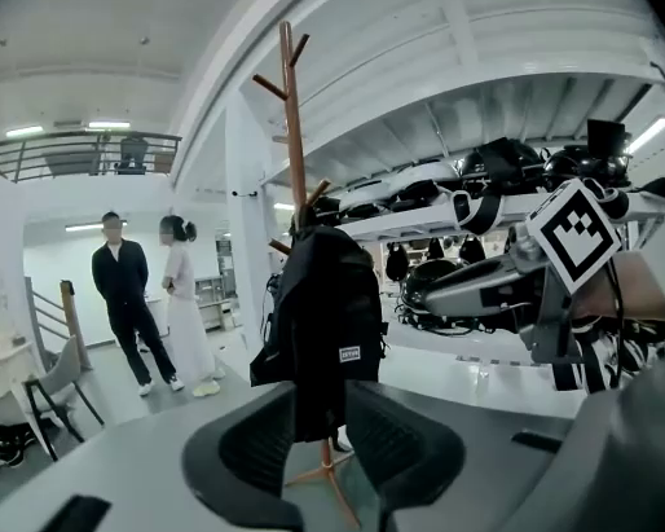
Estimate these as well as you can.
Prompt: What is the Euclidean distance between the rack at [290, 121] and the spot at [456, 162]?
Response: Approximately 100.5 cm.

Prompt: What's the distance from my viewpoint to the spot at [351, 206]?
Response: Approximately 84.6 cm.

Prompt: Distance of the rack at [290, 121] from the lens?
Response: Approximately 40.2 cm.

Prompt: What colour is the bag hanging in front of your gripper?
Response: Black

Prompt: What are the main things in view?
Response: Bag, wooden stand, shelves, equipment, chair, two people, square marker

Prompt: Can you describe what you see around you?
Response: I'm in a bright indoor workspace with white walls, a large shelving unit full of equipment on the right, and an upper level with a railing. A dark bag hangs on a wooden stand in front of my gripper. Two people are standing in the background on the left, near a chair.

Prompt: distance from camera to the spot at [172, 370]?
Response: Approximately 135.5 cm.

